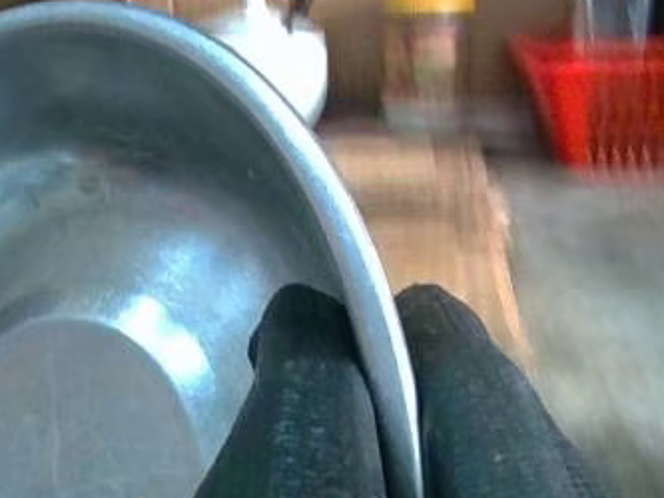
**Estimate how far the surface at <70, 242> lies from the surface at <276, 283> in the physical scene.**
50 millimetres

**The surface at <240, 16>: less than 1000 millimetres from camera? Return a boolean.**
True

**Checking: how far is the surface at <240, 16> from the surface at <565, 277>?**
372 millimetres

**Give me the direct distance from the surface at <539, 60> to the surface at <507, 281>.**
206 millimetres

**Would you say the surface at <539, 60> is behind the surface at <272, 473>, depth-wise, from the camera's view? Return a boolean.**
True

